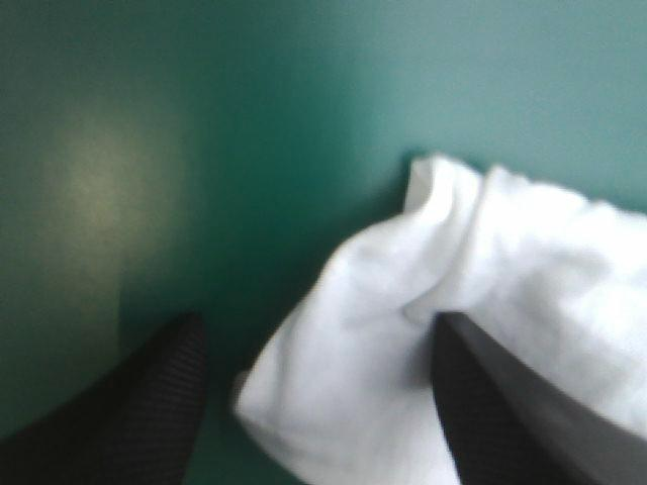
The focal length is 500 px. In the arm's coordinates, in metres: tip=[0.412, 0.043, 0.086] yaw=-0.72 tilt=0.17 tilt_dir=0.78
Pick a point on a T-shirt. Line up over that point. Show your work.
T-shirt: at (525, 252)
Spot straight below the gripper: (325, 348)
Offset right in the image ≈ 0.047 m
Offset up in the image ≈ 0.022 m
Image right, in the arm's axes = (cos(yaw), sin(yaw)) = (cos(-0.72), sin(-0.72)) = (0.752, -0.659)
Image up, in the arm's axes = (-sin(yaw), cos(yaw)) = (0.659, 0.752)
Move = offset right × image right + offset up × image up = 0.047 × (0.752, -0.659) + 0.022 × (0.659, 0.752) = (0.050, -0.014) m
Target = tip + move = (0.412, 0.043) + (0.050, -0.014) = (0.462, 0.029) m
Distance to move = √(0.050² + (-0.014)²) = 0.052 m
Lined up to begin with (within 0.02 m)? 0.052 ≥ 0.02, so no
